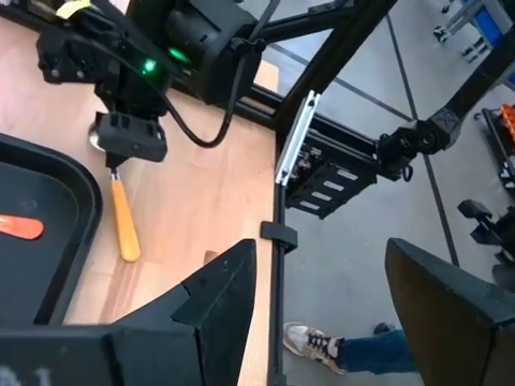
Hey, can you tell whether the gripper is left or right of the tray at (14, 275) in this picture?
Right.
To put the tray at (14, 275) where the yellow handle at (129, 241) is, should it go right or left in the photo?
Right.
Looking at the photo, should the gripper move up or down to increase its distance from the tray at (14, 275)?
Up.
